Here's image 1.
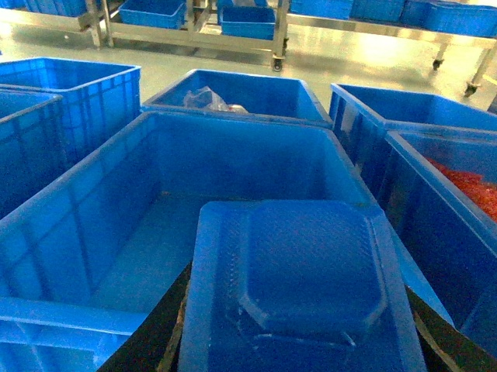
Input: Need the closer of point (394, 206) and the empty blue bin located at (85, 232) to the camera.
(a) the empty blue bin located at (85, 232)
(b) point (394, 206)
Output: (a)
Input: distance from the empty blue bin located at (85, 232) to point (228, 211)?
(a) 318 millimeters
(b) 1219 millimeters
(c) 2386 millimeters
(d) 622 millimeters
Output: (a)
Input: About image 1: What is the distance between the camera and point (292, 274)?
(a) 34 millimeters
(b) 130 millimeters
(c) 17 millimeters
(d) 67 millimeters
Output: (d)
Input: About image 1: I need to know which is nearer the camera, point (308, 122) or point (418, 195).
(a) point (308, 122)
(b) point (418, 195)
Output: (b)
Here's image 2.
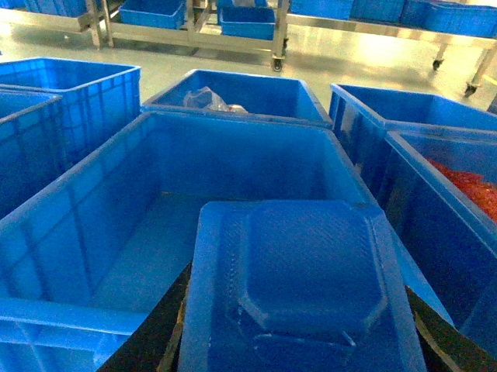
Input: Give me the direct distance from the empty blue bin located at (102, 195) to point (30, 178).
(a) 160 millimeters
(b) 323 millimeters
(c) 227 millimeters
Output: (c)
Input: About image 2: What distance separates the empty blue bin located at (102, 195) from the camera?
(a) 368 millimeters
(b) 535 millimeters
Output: (a)
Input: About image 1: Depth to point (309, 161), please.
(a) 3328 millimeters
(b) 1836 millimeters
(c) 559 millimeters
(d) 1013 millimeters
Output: (c)
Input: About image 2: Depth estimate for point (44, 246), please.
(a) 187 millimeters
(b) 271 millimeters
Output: (b)
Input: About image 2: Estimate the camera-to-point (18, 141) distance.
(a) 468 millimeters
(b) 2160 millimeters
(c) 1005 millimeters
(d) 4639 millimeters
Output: (a)
